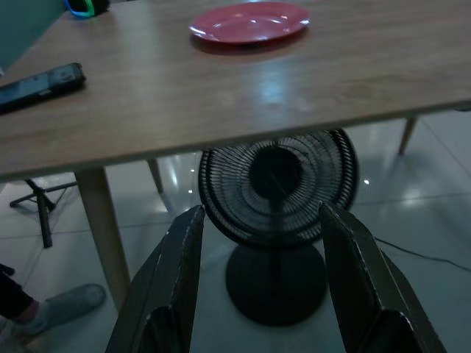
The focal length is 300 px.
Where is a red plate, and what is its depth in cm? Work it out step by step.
Position in the image: (247, 22)
Edge pixels: (190, 30), (308, 14)
Apparent span = sqrt((308 - 190)^2 + (30 - 14)^2) = 119 px
Actual span ≈ 19.0 cm
Distance from the camera = focal length * actual span / apparent span = 300 * 19.0 / 119 = 47.9 cm
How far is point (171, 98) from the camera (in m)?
0.36
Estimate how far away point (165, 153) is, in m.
0.29
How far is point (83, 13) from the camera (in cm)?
74.4
